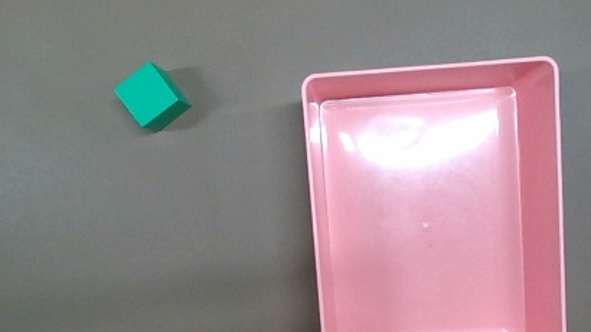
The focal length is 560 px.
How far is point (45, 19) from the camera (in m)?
0.608
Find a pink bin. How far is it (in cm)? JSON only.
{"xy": [436, 181], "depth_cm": 62.6}
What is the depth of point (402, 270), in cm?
64.0
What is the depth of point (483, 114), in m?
0.615
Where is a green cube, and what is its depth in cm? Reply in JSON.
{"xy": [147, 94], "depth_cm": 57.1}
